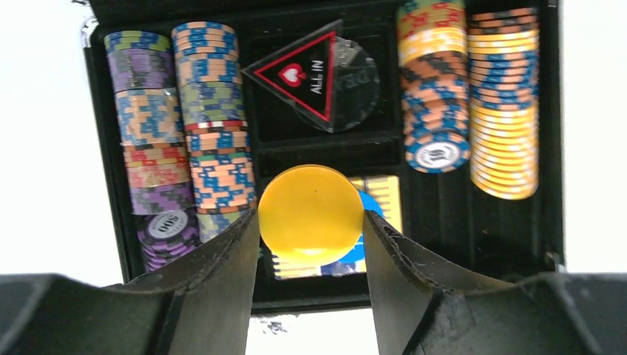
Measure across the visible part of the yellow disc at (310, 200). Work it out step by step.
Physical size: about 4.7 cm
Endpoints: (310, 165), (310, 264)
Apparent size = 264 - 165 = 99 px
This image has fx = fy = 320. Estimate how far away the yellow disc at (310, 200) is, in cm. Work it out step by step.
Distance = focal length * physical size / apparent size = 320 * 4.7 / 99 = 15.2 cm
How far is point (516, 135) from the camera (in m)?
0.193
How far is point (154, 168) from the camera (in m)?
0.200
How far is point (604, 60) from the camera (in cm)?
22.6
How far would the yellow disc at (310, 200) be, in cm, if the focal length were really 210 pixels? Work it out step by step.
Distance = focal length * physical size / apparent size = 210 * 4.7 / 99 = 10.0 cm
